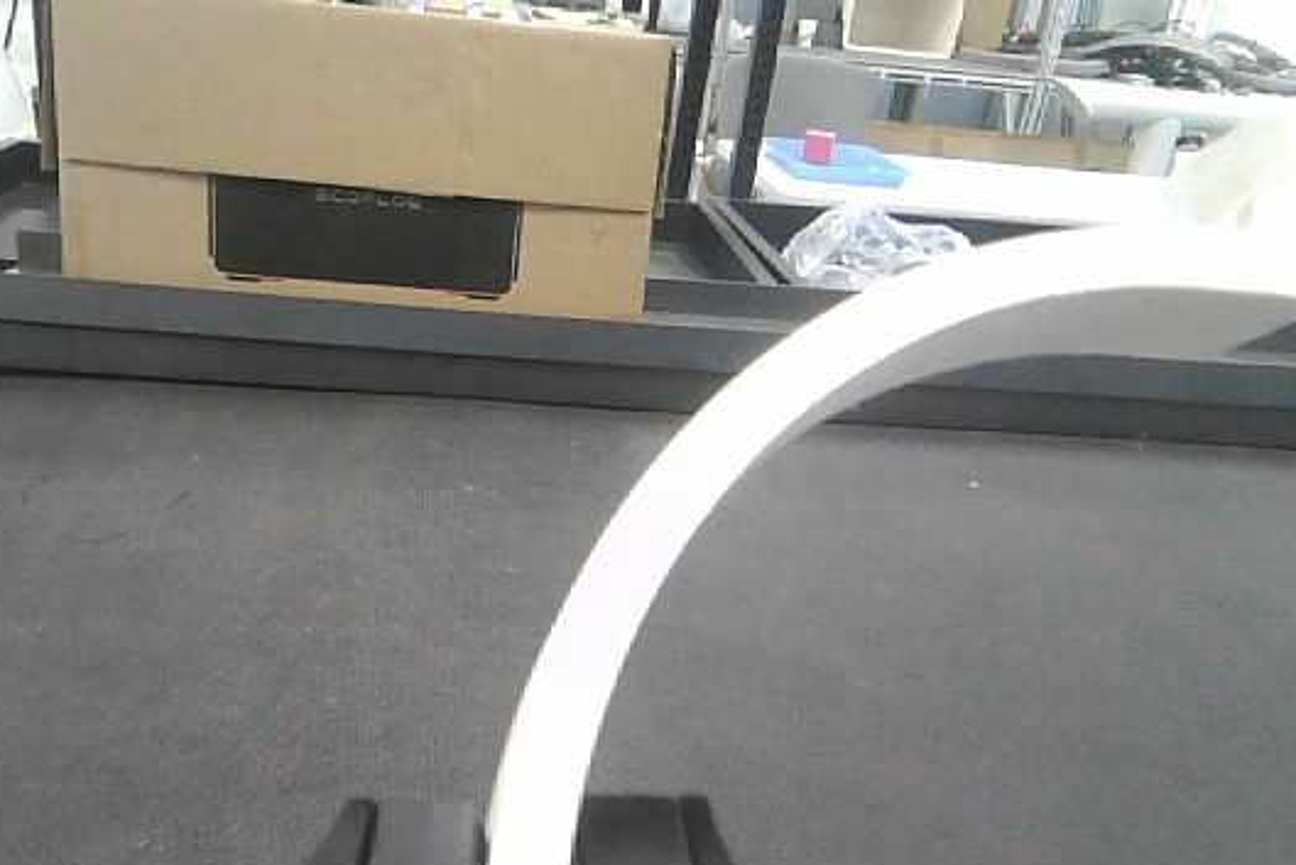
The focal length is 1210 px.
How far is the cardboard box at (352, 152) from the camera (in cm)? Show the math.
Actual size ≈ 44.8 cm
Edge pixels: (59, 129), (657, 177)
Size in pixels = sqrt((657 - 59)^2 + (177 - 129)^2) = 600 px
Depth = focal length * actual size / size in pixels = 1210 * 44.8 / 600 = 90.3 cm
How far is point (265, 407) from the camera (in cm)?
95.8
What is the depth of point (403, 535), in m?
0.791
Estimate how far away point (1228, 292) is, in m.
0.121
